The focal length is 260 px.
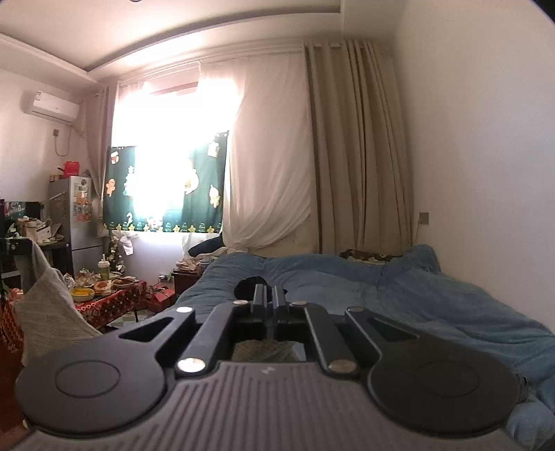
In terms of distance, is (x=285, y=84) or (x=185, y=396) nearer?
(x=185, y=396)

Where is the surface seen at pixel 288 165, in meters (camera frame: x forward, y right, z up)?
(2.098, 0.087, 0.580)

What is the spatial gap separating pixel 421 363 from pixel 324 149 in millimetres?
2140

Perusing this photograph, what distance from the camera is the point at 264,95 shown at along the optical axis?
6.935 ft

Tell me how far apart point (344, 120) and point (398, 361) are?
2.276 metres

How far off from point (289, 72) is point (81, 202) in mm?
3016

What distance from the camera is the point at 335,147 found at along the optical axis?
202.8cm

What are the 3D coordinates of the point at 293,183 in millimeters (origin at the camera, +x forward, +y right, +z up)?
(2100, 126, 429)

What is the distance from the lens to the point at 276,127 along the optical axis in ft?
6.922

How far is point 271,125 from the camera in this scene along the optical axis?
6.950 feet

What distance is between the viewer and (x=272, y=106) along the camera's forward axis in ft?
6.912

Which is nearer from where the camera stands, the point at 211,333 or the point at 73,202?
the point at 211,333

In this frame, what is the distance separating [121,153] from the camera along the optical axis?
2.660 m

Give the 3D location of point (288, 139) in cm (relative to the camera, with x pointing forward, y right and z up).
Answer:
(209.4, 8.3, 80.8)

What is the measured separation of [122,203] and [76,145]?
1.357 metres

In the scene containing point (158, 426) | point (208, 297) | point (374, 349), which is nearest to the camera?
point (158, 426)

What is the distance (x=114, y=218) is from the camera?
9.128ft

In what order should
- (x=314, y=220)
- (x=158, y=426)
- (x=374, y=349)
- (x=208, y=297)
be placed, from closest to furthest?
(x=158, y=426) → (x=374, y=349) → (x=208, y=297) → (x=314, y=220)

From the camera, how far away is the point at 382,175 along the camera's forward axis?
2.009 metres

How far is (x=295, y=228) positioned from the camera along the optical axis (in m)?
2.117

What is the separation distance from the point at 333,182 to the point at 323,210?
245mm

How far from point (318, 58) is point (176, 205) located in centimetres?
210.3
